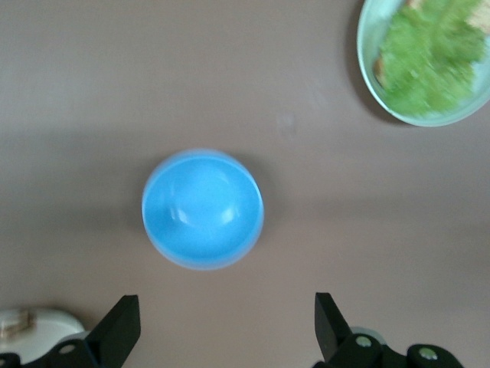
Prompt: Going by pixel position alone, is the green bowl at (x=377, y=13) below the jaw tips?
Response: no

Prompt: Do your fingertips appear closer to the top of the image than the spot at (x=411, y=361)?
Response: yes

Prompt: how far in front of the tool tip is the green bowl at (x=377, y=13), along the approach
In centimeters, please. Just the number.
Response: 19.4

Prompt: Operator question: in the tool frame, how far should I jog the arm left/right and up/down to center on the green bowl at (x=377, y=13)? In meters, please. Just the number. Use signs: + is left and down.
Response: -0.158, -0.245

